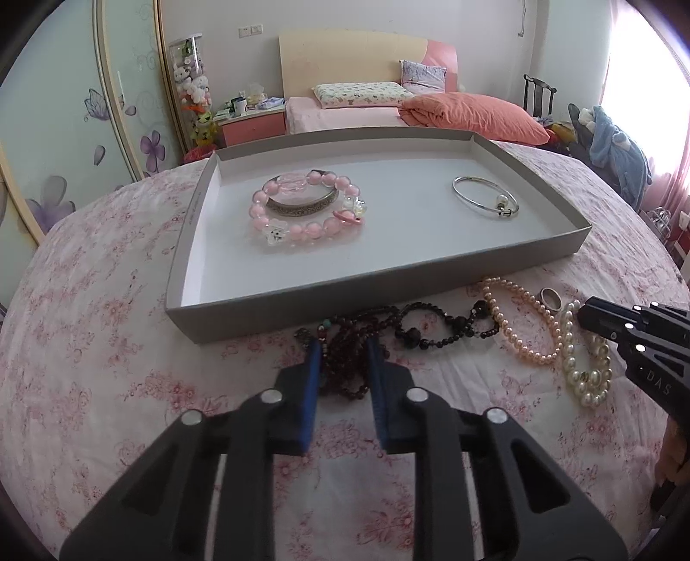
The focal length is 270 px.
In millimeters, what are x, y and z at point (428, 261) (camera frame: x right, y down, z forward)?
(42, -10, 126)

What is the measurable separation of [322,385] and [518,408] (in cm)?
10.7

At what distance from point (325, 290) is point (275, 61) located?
2.177 metres

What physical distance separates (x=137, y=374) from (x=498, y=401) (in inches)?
8.22

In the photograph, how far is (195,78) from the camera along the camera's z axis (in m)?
1.216

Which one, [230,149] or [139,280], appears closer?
[139,280]

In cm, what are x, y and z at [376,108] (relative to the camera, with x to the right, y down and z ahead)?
(20.8, -110.7, 142.8)

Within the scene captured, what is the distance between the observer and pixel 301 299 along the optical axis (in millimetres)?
123

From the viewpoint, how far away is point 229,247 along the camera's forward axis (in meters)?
0.185

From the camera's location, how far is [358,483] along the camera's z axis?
0.303 ft

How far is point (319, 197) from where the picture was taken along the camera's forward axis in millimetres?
211

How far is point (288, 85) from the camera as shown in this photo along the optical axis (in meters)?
1.559

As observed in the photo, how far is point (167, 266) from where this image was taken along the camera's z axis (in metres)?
0.176

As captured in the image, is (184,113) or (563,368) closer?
(563,368)

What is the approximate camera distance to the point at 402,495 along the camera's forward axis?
0.287ft

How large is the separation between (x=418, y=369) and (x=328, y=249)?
9.9 centimetres

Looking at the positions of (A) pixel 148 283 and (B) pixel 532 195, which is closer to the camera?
(A) pixel 148 283
